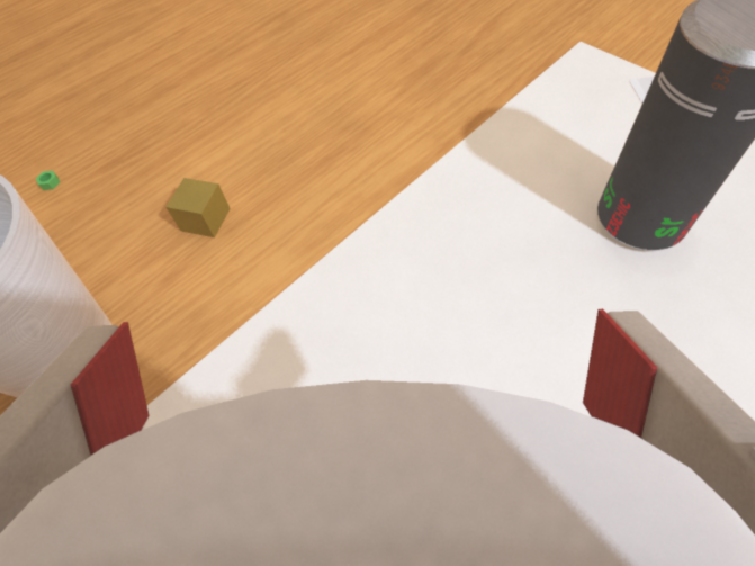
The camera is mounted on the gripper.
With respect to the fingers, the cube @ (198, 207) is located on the left.
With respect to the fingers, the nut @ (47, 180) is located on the left.
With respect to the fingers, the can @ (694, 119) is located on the right.
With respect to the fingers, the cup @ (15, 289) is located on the left.
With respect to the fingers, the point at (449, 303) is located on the right.
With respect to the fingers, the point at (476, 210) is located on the right.
